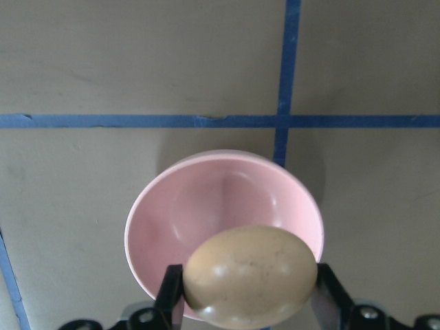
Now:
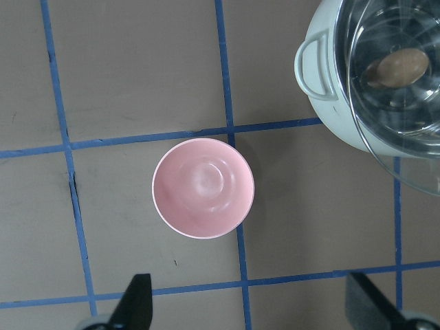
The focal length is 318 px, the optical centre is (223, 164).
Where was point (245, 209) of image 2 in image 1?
hidden
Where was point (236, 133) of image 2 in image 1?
[292, 129]
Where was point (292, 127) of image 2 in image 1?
[399, 128]
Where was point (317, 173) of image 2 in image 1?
[419, 209]
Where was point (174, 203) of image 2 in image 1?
[166, 247]
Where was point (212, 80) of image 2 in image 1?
[263, 15]
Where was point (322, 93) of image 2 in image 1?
out of view
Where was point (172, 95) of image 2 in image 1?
[176, 39]
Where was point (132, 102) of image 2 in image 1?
[89, 46]
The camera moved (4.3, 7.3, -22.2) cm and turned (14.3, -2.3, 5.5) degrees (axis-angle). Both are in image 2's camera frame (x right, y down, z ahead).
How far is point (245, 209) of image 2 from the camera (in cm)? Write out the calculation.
Same point in image 1: hidden, so can't triangulate
Estimated depth ~ 42.3 cm
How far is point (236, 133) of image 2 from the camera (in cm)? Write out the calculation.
Same point in image 1: (292, 129)
Lens distortion: small
Without the rotation = (292, 129) rotated by (-14.3, 2.3, -5.5) degrees = (306, 202)
Parallax in x = 306 - 236 = 70 px
Pixels from centre = 306 - 223 = 83 px
Depth = (focal length * move right - pixels from centre * move ahead) / parallax = (318 * 4.3 - 83 * (-22.2)) / 70 = (1367.4 - (-1842.6)) / 70 = 3210 / 70 = 45.9 cm
